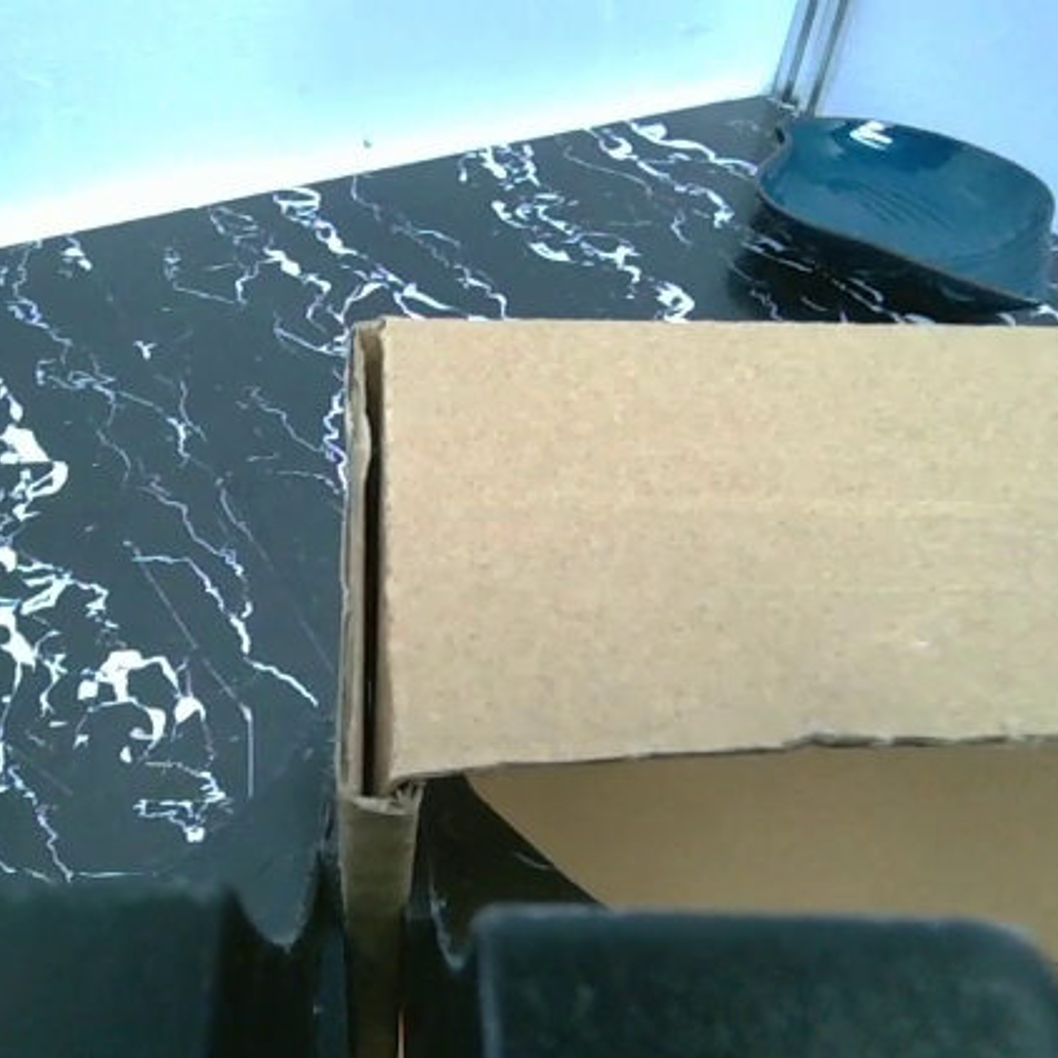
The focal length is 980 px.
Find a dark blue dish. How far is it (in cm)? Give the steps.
Location: (908, 214)
Endpoints: (767, 160), (1048, 266)
Size in pixels = √((1048 - 767)² + (266 - 160)²) = 300 px
Real size ≈ 15.4 cm
Distance from the camera = focal length × real size / size in pixels = 980 × 15.4 / 300 = 50.3 cm
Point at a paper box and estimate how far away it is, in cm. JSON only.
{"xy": [745, 552], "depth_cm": 8.3}
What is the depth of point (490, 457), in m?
0.091
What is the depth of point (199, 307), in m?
0.482
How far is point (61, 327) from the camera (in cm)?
46.9
